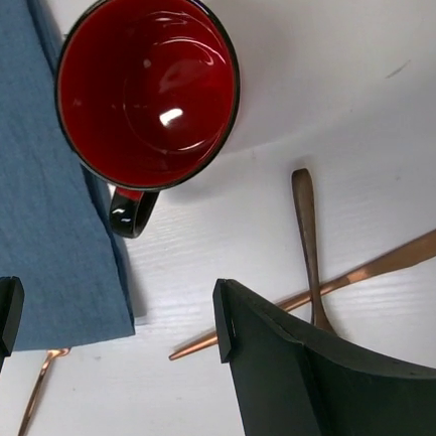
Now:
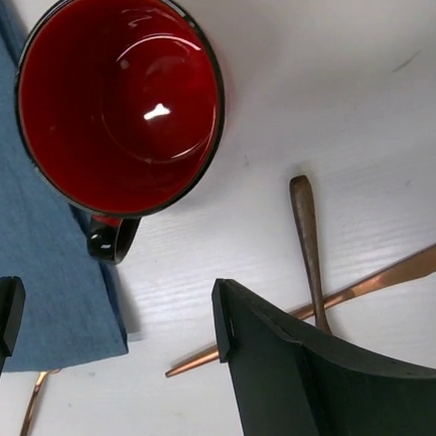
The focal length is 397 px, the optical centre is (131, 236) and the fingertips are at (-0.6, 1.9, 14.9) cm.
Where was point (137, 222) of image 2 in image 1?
[154, 199]
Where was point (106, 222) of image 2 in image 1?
[128, 195]
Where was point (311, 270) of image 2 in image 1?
[309, 258]
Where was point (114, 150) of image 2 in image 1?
[134, 139]
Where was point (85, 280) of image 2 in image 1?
[97, 263]
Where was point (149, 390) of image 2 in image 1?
[152, 374]
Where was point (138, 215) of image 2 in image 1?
[155, 189]
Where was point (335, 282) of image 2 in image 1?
[332, 270]
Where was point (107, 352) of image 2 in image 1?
[115, 333]
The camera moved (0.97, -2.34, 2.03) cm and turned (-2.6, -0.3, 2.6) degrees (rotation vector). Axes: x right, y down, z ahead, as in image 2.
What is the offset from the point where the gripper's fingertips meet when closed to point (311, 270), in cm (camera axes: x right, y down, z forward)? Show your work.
Same point in image 1: (309, 258)
Lens distortion: small
Corrected for the turn = (309, 258) rotated by (2.6, 0.3, -2.6) degrees = (312, 232)
Shift in y = 232 - 270 = -38 px
Pixels from centre = 232 - 236 = -4 px
Depth = (focal length * move down - pixels from centre * move ahead) / shift = (397 * (-2.34) - (-4) * 2.03) / (-38) = (-928.98 - (-8.12)) / (-38) = -920.86 / (-38) = 24.2 cm
Right of the camera = (x - centre x) * depth / focal length = (311 - 131) * 24.2 / 397 = 11.0 cm
Down from the camera = (y - centre y) * depth / focal length = (270 - 236) * 24.2 / 397 = 2.1 cm
From the fingertips = (right, down, depth) - fingertips = (11.0, 2.1, 24.2) - (-0.6, 1.9, 14.9) = (11.6, 0.2, 9.3) cm
Would closing now pinch that exact spot? no
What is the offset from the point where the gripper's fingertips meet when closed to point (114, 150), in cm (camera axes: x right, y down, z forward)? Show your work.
Same point in image 1: (134, 139)
Lens distortion: small
Corrected for the turn = (134, 139) rotated by (2.6, 0.3, -2.6) degrees = (131, 120)
Shift in y = 120 - 150 = -30 px
Pixels from centre = 120 - 236 = -116 px
Depth = (focal length * move down - pixels from centre * move ahead) / shift = (397 * (-2.34) - (-116) * 2.03) / (-30) = (-928.98 - (-235.48)) / (-30) = -693.5 / (-30) = 23.1 cm
Right of the camera = (x - centre x) * depth / focal length = (114 - 131) * 23.1 / 397 = -1.0 cm
Down from the camera = (y - centre y) * depth / focal length = (150 - 236) * 23.1 / 397 = -5.0 cm
From the fingertips = (right, down, depth) - fingertips = (-1.0, -5.0, 23.1) - (-0.6, 1.9, 14.9) = (-0.4, -6.9, 8.2) cm
Would closing now pinch that exact spot? no
